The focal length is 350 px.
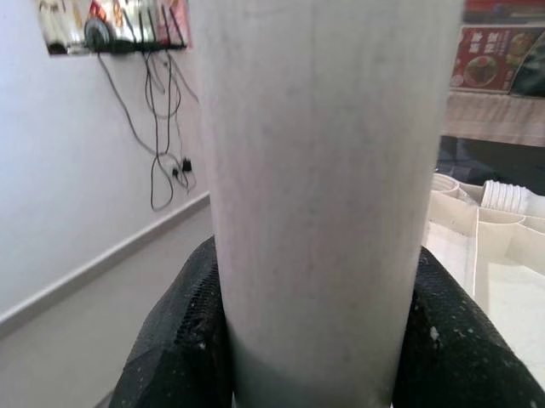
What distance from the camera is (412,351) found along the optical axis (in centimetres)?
6.3

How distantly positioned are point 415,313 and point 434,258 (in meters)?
0.017

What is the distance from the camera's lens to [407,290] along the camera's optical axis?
60 mm

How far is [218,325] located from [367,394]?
0.030m

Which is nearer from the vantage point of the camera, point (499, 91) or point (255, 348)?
point (255, 348)

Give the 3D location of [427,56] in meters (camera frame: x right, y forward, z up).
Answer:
(0.023, 0.052, 0.022)

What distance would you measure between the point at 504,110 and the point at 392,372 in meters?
1.122

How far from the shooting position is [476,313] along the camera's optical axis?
61mm

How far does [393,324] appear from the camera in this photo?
6.0 centimetres

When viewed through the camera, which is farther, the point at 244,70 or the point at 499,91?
the point at 499,91

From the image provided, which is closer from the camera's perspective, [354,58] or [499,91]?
[354,58]

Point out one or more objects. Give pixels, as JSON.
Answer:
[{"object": "leg", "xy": [316, 195]}]

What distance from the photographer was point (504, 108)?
956mm

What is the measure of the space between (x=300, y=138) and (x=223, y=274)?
2.8 centimetres

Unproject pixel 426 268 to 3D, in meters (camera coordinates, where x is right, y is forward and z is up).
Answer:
(0.031, 0.070, -0.014)

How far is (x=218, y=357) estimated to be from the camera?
0.061 meters

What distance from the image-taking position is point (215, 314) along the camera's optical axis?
6.3 cm

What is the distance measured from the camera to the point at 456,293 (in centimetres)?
6.5
